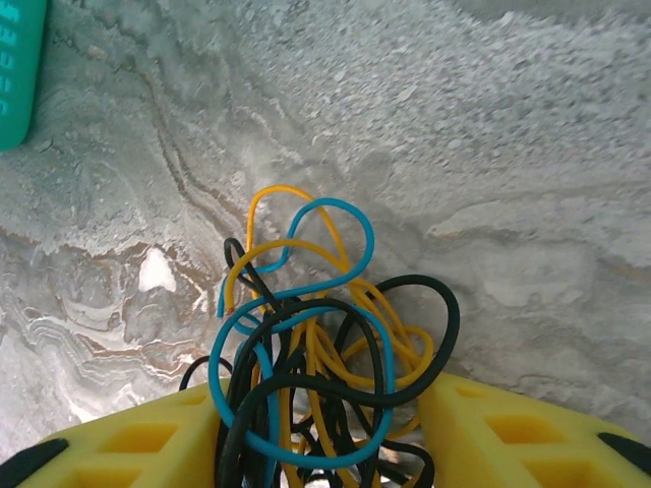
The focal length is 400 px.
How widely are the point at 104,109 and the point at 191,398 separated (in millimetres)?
151

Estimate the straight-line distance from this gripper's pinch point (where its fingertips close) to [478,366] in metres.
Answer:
0.04

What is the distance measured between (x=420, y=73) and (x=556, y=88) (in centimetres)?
3.4

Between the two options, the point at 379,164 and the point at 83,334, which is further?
the point at 83,334

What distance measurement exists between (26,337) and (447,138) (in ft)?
0.73

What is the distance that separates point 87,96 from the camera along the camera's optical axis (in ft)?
0.60

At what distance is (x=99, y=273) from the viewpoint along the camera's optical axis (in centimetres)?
17.4

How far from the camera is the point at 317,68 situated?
0.12 m

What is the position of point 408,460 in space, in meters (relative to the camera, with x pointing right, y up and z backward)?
(0.022, -0.059, -0.107)

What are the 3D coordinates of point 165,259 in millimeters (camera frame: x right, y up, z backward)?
(-63, -6, -155)

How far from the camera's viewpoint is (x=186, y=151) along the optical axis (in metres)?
0.15

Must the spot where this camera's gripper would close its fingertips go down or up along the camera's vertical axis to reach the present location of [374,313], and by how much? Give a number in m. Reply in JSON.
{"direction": "up", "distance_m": 0.017}

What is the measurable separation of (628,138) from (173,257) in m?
0.14

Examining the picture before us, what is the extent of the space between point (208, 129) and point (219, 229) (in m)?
0.04

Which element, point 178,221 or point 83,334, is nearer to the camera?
point 178,221

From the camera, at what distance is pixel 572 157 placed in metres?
0.09

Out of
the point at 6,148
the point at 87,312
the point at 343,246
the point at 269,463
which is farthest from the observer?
the point at 6,148

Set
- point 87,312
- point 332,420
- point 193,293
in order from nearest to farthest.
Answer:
point 332,420 < point 193,293 < point 87,312

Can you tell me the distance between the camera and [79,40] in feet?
0.61

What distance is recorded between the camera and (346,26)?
120mm

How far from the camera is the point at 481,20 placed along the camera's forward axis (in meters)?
0.10

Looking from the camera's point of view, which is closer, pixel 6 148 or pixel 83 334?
pixel 83 334

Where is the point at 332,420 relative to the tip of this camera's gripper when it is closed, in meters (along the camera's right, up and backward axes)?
(0.000, -0.006, -0.001)

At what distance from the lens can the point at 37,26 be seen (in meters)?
0.19

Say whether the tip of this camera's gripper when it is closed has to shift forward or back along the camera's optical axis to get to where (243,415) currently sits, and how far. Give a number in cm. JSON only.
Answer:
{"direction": "back", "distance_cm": 2.4}

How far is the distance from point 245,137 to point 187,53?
4.7cm

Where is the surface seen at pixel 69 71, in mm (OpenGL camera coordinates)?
(-124, 83, -189)
